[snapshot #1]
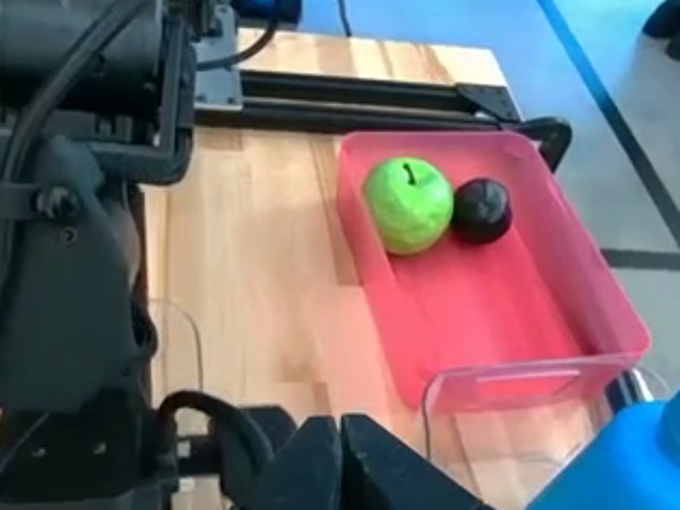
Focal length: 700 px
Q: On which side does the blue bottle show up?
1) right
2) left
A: 1
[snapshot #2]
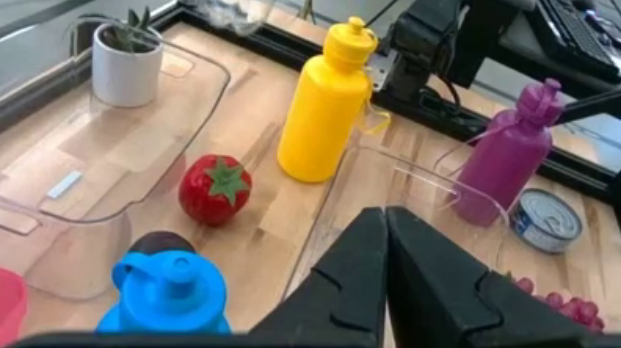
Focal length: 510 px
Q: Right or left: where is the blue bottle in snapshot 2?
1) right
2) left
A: 2
